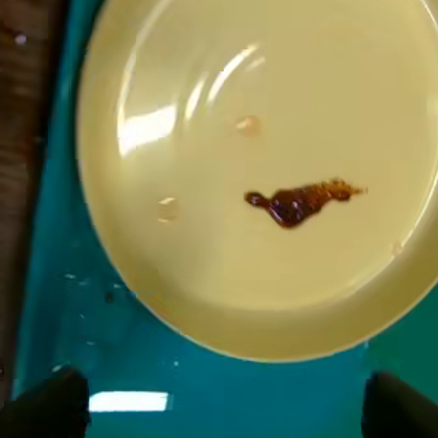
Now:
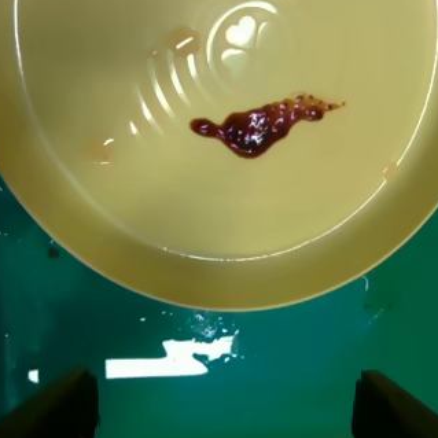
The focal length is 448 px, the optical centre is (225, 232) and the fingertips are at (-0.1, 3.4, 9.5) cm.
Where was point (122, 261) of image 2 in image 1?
[173, 304]
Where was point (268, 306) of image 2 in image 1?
[286, 360]
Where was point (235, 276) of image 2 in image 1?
[263, 328]
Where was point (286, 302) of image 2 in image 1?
[301, 357]
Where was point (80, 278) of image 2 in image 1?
[129, 322]
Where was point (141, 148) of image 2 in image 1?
[202, 212]
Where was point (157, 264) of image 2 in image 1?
[201, 313]
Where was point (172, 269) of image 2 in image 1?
[213, 318]
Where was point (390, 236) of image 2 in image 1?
[395, 305]
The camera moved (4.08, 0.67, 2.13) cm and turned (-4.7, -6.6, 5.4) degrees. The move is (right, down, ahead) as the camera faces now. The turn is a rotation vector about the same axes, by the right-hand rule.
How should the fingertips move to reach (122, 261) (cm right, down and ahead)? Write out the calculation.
Match in image 1: (173, 304)
Lens distortion: small
With the camera's turn undone = (173, 304) rotated by (4.7, 6.6, -5.4) degrees = (230, 268)
Parallax in x = 230 - 122 = 108 px
Pixels from centre = 230 - 225 = 5 px
Depth = (focal length · move right - pixels from centre · move ahead) / parallax = (448 · 4.08 - 5 · 2.13) / 108 = (1827.84 - 10.65) / 108 = 1817.19 / 108 = 16.8 cm
Right of the camera = (x - centre x) · depth / focal length = (122 - 225) · 16.8 / 448 = -3.9 cm
Down from the camera = (y - centre y) · depth / focal length = (261 - 232) · 16.8 / 448 = 1.1 cm
Offset = (right, down, depth) - fingertips = (-3.9, 1.1, 16.8) - (-0.1, 3.4, 9.5) = (-3.8, -2.3, 7.3) cm
If I closed now, would that point be between the fingertips? no
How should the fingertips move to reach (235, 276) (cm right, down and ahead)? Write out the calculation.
Match in image 1: (263, 328)
Lens distortion: small
With the camera's turn undone = (263, 328) rotated by (4.7, 6.6, -5.4) degrees = (322, 285)
Parallax in x = 322 - 235 = 87 px
Pixels from centre = 322 - 225 = 97 px
Depth = (focal length · move right - pixels from centre · move ahead) / parallax = (448 · 4.08 - 97 · 2.13) / 87 = (1827.84 - 206.61) / 87 = 1621.23 / 87 = 18.6 cm
Right of the camera = (x - centre x) · depth / focal length = (235 - 225) · 18.6 / 448 = 0.4 cm
Down from the camera = (y - centre y) · depth / focal length = (276 - 232) · 18.6 / 448 = 1.8 cm
Offset = (right, down, depth) - fingertips = (0.4, 1.8, 18.6) - (-0.1, 3.4, 9.5) = (0.5, -1.6, 9.1) cm
If I closed now, would that point be between the fingertips? no
